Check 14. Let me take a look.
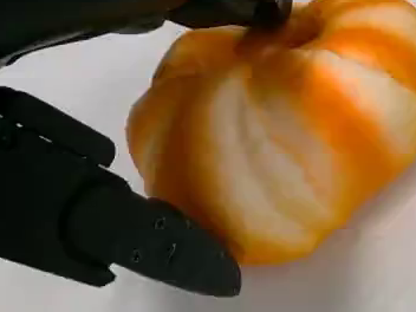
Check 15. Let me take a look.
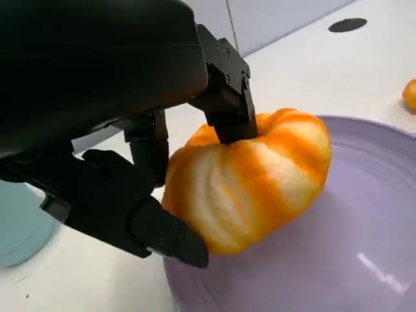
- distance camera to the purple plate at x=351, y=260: 15.7 centimetres
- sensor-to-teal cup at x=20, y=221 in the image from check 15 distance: 23.3 centimetres
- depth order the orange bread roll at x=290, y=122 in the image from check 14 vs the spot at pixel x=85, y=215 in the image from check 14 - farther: the orange bread roll at x=290, y=122 in the image from check 14
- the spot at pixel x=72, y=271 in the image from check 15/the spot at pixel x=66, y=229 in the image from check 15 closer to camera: the spot at pixel x=72, y=271 in the image from check 15
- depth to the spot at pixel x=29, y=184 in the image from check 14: 8.6 centimetres
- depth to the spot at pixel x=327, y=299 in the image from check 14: 14.1 centimetres
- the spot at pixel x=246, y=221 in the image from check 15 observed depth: 12.1 centimetres
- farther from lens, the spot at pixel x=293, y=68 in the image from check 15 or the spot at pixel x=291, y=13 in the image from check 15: the spot at pixel x=291, y=13 in the image from check 15
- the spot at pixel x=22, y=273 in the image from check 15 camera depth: 23.7 centimetres
